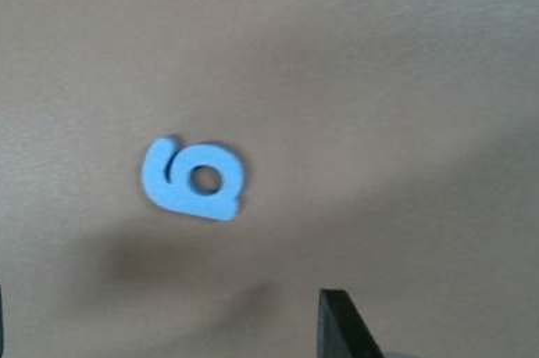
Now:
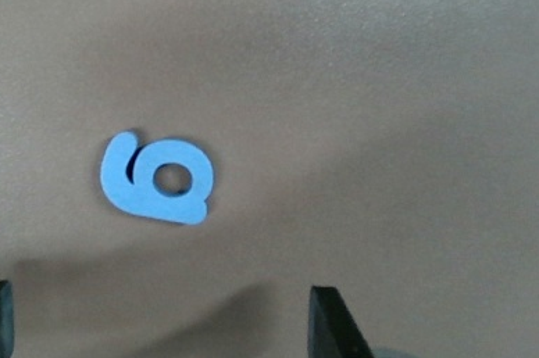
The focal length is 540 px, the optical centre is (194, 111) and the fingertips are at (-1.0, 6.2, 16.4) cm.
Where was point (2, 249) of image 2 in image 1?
[64, 238]
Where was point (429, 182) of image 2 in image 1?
[461, 185]
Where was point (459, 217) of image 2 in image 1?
[494, 219]
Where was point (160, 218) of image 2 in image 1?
[194, 214]
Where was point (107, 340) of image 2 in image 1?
[142, 323]
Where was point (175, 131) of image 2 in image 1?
[210, 136]
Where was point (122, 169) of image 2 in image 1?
[161, 171]
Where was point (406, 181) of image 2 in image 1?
[436, 184]
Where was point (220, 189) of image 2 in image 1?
[250, 189]
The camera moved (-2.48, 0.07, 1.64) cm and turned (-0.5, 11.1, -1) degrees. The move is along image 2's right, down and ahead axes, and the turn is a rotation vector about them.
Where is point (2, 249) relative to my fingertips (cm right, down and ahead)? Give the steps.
Same point in image 1: (64, 238)
Lens distortion: small
Without the rotation = (64, 238) rotated by (0.5, -11.1, 1) degrees = (-56, 238)
Parallax in x = -56 - 2 = -58 px
Pixels from centre = -56 - 194 = -250 px
Depth = (focal length × move right - pixels from centre × move ahead) / parallax = (540 × (-2.48) - (-250) × 1.64) / (-58) = (-1339.2 - (-410)) / (-58) = -929.2 / (-58) = 16.0 cm
Right of the camera = (x - centre x) × depth / focal length = (2 - 194) × 16.0 / 540 = -5.7 cm
Down from the camera = (y - centre y) × depth / focal length = (249 - 111) × 16.0 / 540 = 4.1 cm
From the fingertips = (right, down, depth) - fingertips = (-5.7, 4.1, 16.0) - (-1.0, 6.2, 16.4) = (-4.7, -2.1, -0.4) cm
Would closing now pinch that exact spot? no
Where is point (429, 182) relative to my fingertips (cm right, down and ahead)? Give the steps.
Same point in image 1: (461, 185)
Lens distortion: small
Without the rotation = (461, 185) rotated by (0.5, -11.1, 1) degrees = (339, 179)
Parallax in x = 339 - 429 = -90 px
Pixels from centre = 339 - 194 = 145 px
Depth = (focal length × move right - pixels from centre × move ahead) / parallax = (540 × (-2.48) - 145 × 1.64) / (-90) = (-1339.2 - 237.8) / (-90) = -1577 / (-90) = 17.5 cm
Right of the camera = (x - centre x) × depth / focal length = (429 - 194) × 17.5 / 540 = 7.6 cm
Down from the camera = (y - centre y) × depth / focal length = (182 - 111) × 17.5 / 540 = 2.3 cm
From the fingertips = (right, down, depth) - fingertips = (7.6, 2.3, 17.5) - (-1.0, 6.2, 16.4) = (8.6, -3.9, 1.1) cm
Would closing now pinch that exact spot? no
